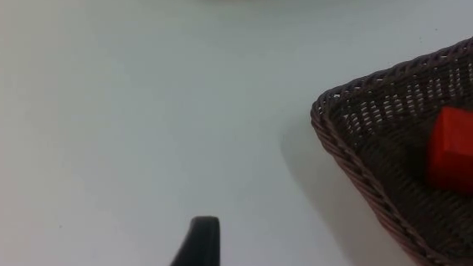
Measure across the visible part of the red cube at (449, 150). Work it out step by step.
Real span ~ 7.0 cm
Edge pixels: (449, 107), (449, 190)
Span in the image = 190 - 107 = 83 px
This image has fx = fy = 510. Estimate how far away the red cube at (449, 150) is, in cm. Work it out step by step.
Distance = focal length * real span / span in the image = 510 * 7.0 / 83 = 43.0 cm
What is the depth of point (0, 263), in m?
0.43
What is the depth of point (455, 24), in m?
0.60
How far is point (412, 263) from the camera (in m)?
0.42
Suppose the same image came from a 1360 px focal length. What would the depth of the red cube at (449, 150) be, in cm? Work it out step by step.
Distance = focal length * real span / span in the image = 1360 * 7.0 / 83 = 114.7 cm
